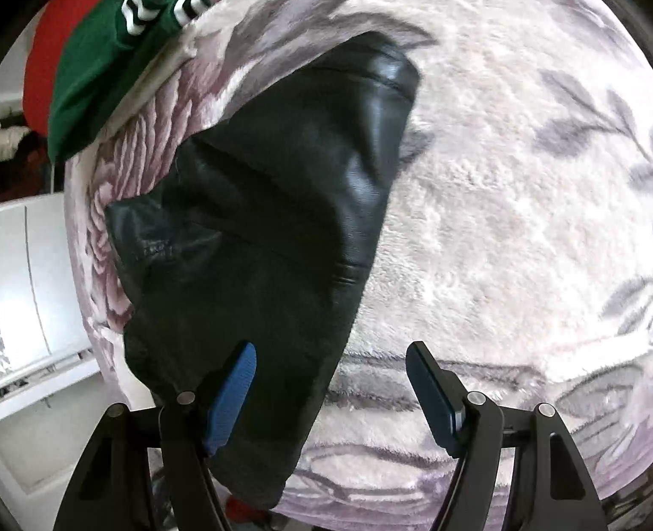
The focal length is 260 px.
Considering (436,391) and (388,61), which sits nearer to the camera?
(436,391)

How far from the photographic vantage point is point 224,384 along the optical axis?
0.082 meters

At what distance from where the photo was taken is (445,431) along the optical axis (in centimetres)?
6.7

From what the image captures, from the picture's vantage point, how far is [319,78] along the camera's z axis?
0.473 ft

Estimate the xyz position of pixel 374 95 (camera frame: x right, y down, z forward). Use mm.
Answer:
(27, -99, 131)

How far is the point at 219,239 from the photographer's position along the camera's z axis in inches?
7.64

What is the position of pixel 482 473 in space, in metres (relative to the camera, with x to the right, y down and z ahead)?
(0.037, 0.049, 0.040)

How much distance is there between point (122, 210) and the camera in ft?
0.647

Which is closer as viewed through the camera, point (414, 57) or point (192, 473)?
point (192, 473)

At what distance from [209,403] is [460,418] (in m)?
0.079

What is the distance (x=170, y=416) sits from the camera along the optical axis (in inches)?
2.44

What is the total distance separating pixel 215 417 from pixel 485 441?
79mm

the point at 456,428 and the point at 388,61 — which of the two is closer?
the point at 456,428

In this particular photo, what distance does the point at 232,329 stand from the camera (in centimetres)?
18.1

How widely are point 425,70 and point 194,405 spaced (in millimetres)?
248

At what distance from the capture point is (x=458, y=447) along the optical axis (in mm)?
59

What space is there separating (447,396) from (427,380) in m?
0.014
